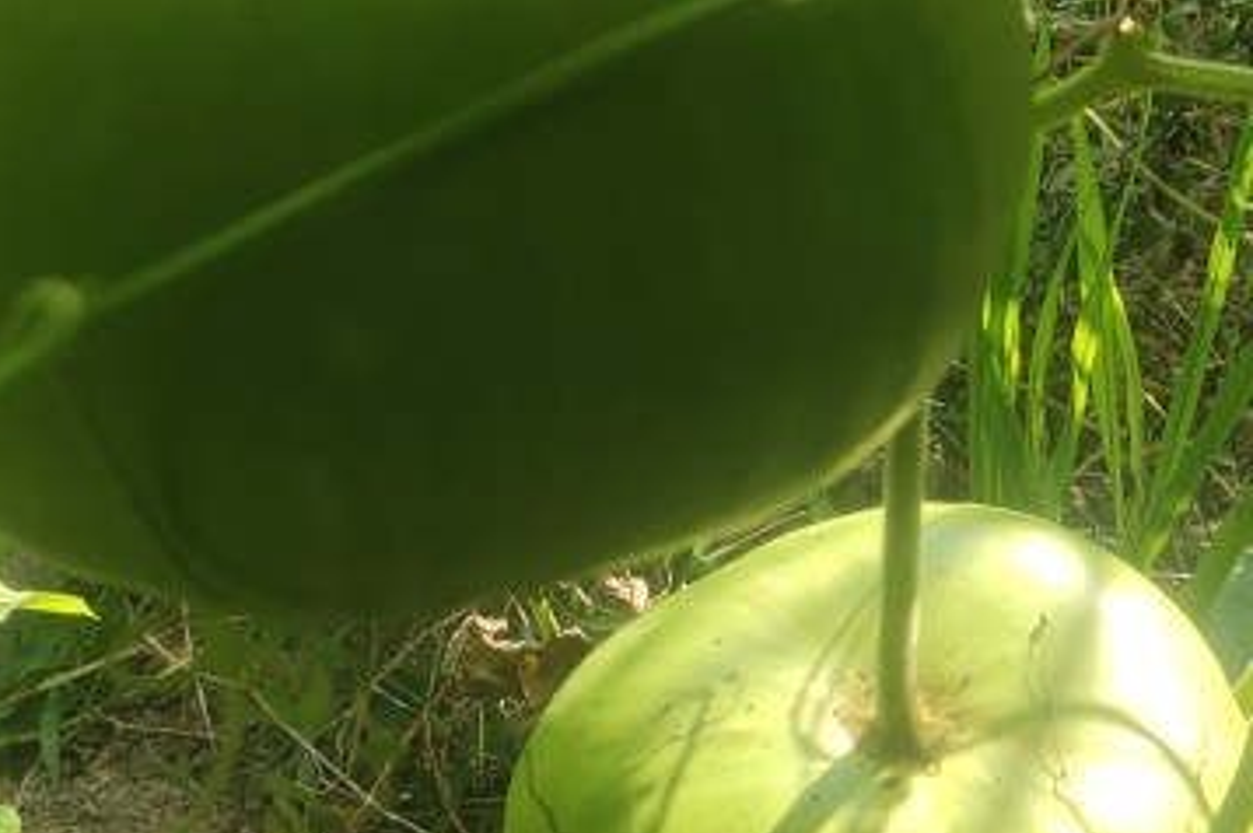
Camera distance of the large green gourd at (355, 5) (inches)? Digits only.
20.5
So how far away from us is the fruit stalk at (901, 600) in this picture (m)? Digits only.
0.756
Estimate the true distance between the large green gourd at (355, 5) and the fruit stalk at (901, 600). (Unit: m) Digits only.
0.275
